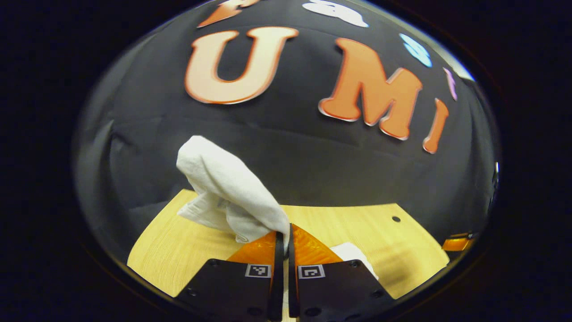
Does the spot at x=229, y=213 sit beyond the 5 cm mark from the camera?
yes
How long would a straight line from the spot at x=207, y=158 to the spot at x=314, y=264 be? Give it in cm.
approx 10.8 cm
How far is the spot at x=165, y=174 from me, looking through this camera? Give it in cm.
It's 36.6 cm away.
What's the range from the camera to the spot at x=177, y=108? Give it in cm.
28.6 cm.
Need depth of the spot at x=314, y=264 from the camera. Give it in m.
Its depth is about 0.067 m.
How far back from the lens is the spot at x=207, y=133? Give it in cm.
About 32.9 cm from the camera.
